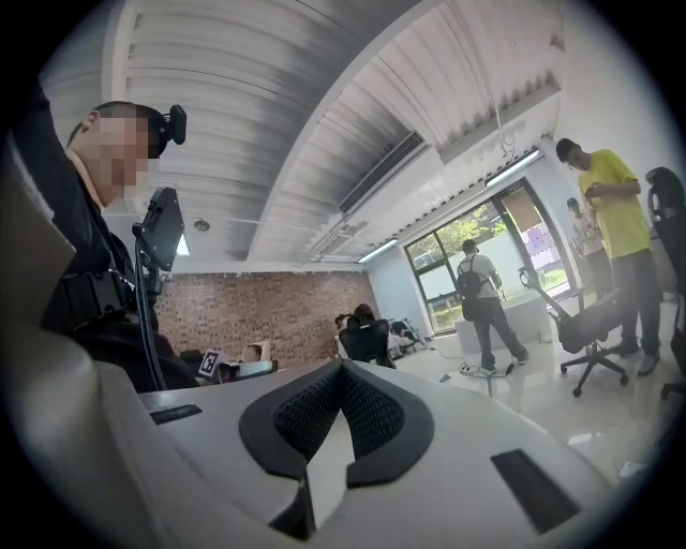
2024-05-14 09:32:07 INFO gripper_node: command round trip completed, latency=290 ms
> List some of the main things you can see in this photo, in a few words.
People, office chairs, windows, wall, ceiling lights, gripper
> Farther one, the spot at (302, 216) or the brick wall at (268, 312)?
brick wall at (268, 312)
> Looking at this photo, what's the depth of the spot at (296, 261) in metres? Leave out the unit.
6.43
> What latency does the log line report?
290 ms
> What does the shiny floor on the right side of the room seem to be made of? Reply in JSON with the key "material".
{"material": "glossy tile or polished stone"}
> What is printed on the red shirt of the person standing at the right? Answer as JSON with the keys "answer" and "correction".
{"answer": null, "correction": "The shirt of the person standing at the right is yellow, not red."}
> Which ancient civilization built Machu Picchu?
Machu Picchu was built by the Inca civilization.
